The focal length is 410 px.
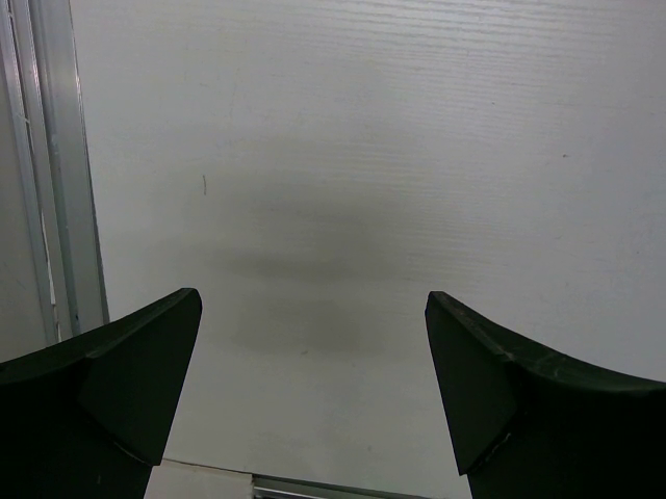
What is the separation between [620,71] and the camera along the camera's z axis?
0.733 ft

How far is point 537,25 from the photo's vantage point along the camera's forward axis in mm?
220

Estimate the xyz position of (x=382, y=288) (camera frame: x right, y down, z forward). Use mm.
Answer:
(40, 24, 284)

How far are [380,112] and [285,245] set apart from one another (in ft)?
0.346

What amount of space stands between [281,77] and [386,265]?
0.136 m

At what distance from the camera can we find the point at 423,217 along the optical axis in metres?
0.264

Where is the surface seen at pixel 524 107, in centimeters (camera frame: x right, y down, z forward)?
(11.6, -8.5, 23.5)

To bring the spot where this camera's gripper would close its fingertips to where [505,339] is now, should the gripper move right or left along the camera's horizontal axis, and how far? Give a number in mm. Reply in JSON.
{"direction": "right", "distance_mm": 47}

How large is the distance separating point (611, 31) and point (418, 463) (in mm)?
327

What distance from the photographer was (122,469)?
0.097 m

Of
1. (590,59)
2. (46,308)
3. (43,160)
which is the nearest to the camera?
(590,59)

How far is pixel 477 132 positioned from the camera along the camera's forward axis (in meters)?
0.242

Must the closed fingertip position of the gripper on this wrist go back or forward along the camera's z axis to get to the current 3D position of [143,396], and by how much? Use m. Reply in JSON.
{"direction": "back", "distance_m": 0.042}

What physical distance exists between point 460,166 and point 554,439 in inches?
8.27

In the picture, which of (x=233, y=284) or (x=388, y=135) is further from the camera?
(x=233, y=284)

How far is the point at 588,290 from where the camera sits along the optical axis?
0.271 meters

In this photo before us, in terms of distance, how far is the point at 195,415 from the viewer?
0.343m

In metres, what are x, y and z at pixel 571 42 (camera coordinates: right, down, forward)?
(0.135, -0.116, 0.221)

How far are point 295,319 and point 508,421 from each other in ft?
0.750

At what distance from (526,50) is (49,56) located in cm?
28.5

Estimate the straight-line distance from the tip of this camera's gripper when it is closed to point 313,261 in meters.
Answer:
0.133

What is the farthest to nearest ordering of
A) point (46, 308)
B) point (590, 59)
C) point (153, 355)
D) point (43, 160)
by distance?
point (46, 308), point (43, 160), point (590, 59), point (153, 355)

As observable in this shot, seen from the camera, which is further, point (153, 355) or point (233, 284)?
point (233, 284)

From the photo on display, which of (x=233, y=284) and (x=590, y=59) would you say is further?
(x=233, y=284)

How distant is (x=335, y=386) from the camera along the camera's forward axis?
318mm

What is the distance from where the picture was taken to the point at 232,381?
326mm

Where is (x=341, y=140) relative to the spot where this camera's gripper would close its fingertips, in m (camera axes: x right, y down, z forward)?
(0.016, -0.086, 0.102)
